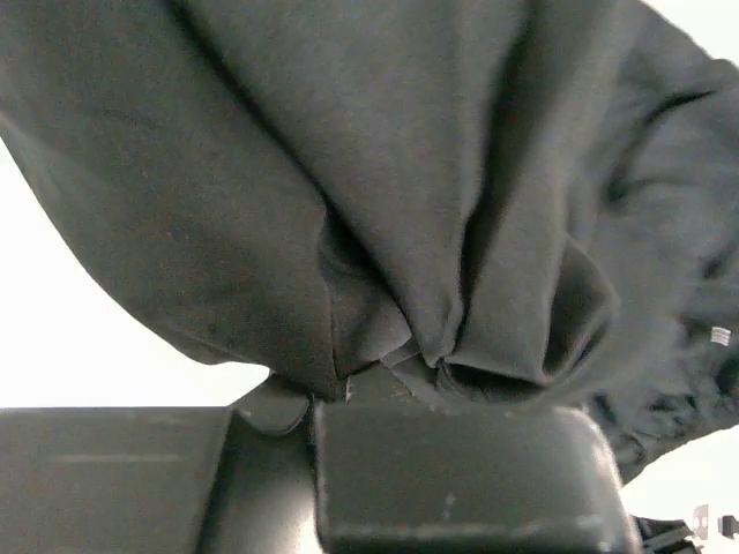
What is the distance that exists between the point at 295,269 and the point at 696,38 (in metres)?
0.270

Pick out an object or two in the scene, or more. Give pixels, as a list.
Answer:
- cloth [381, 208]

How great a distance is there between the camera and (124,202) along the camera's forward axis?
0.126 metres

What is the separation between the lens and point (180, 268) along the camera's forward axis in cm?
13.1

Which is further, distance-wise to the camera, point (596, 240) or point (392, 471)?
point (596, 240)

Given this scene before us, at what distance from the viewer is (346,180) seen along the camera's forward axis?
139 millimetres

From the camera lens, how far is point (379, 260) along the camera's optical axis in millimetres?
148

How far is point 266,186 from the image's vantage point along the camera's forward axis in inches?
5.19

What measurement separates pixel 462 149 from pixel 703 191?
20.7 centimetres

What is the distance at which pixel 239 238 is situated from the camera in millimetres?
129

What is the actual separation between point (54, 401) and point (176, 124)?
0.540ft

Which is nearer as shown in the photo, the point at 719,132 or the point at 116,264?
the point at 116,264

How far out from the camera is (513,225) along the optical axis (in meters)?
0.173

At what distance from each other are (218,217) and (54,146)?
0.047m

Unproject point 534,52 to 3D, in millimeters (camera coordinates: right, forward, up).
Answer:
(67, 174, 89)

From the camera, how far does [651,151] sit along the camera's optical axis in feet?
0.837

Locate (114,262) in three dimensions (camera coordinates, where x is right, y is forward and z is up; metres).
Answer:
(-0.071, 0.130, 0.005)

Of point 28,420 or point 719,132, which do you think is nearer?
point 28,420
